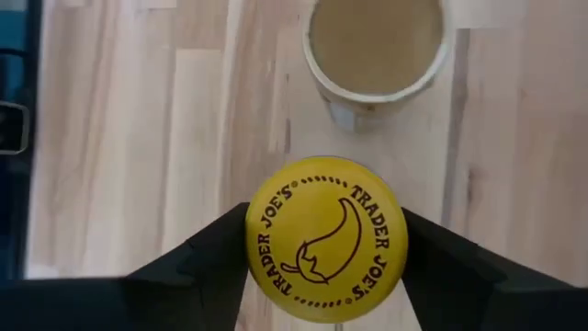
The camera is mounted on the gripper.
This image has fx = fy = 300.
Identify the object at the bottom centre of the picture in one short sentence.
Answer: It is a Trader Joe's container with a round yellow top.
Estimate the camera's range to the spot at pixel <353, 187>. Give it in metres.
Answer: 0.083m
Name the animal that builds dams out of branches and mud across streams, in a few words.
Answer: The beaver
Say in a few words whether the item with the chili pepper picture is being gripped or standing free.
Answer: Gripped between two black fingers
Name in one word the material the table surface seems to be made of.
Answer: Wood
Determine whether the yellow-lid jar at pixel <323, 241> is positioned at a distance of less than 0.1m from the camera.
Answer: yep
